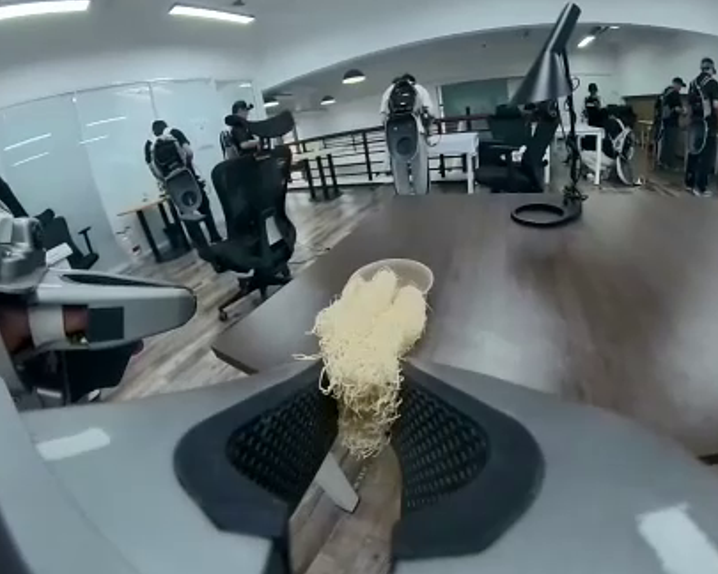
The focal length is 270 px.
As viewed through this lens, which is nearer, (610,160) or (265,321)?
(265,321)

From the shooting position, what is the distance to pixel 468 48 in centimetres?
315.3

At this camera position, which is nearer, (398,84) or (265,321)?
(265,321)

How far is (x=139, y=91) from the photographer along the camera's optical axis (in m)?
2.31

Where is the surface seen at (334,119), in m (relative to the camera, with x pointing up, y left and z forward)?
(3.287, 0.525, 4.617)

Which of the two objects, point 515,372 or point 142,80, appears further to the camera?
point 142,80

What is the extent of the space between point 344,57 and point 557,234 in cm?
410.8

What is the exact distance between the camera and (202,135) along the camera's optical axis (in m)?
3.27

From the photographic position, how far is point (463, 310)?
1.156 ft

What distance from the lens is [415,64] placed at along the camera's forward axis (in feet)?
12.01

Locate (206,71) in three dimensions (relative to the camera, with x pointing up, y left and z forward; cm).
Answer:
(313.0, 239.7, 292.2)

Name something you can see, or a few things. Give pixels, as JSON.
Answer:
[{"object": "bowl", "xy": [403, 271]}, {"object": "scrubber", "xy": [367, 335]}]

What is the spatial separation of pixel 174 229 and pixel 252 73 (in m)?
3.02

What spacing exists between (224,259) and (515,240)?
143.8cm

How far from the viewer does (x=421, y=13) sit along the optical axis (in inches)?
87.30

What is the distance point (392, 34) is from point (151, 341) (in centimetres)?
424.1

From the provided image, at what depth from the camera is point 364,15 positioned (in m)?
2.46

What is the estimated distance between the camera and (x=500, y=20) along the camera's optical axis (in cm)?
193.6
